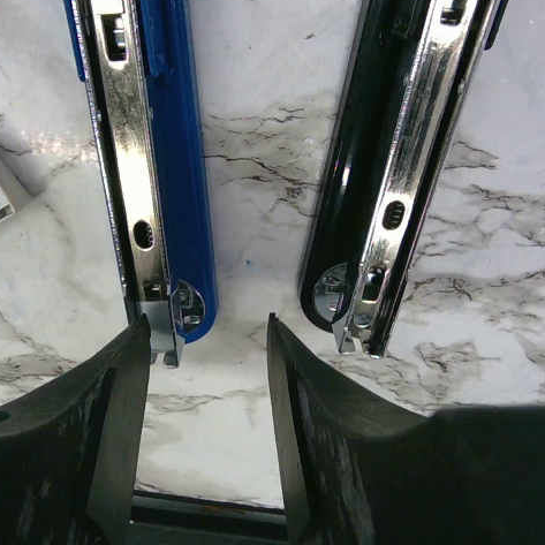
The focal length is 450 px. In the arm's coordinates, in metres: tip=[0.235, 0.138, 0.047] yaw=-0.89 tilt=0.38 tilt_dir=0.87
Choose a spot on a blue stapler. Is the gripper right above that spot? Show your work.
Blue stapler: pixel (133, 46)
Spot straight below the gripper: (215, 289)
Gap right in the picture ≈ -0.016 m
Gap up in the picture ≈ 0.084 m
Picture right, in the arm's axes = (cos(yaw), sin(yaw)) = (cos(-0.89), sin(-0.89)) = (0.629, -0.777)
Picture up, in the arm's axes = (-sin(yaw), cos(yaw)) = (0.777, 0.629)
Move = gap right × picture right + gap up × picture up = -0.016 × (0.629, -0.777) + 0.084 × (0.777, 0.629) = (0.055, 0.065) m
Goal = tip + move = (0.235, 0.138) + (0.055, 0.065) = (0.290, 0.203) m
Length of the move = √(0.055² + 0.065²) = 0.085 m
Lined up (within 0.02 m)? 0.085 ≥ 0.02, so no
